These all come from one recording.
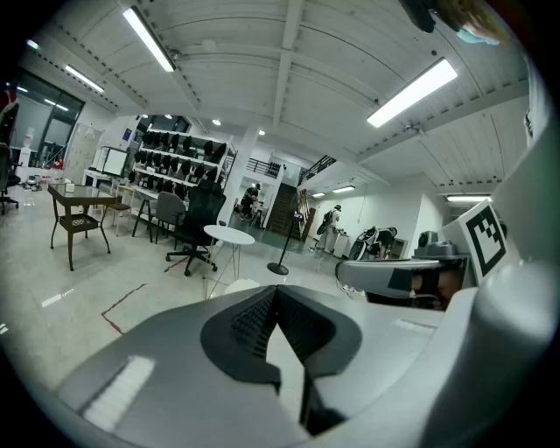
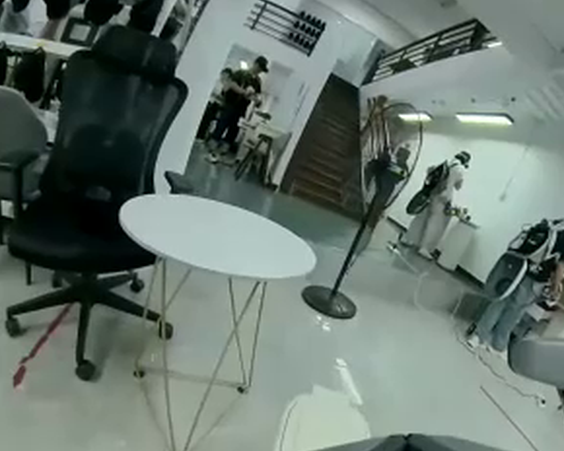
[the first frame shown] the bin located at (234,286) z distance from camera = 0.84 meters.
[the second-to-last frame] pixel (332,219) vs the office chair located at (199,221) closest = The office chair located at (199,221).
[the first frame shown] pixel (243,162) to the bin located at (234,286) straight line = 2.32 meters.
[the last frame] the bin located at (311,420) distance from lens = 0.56 meters.
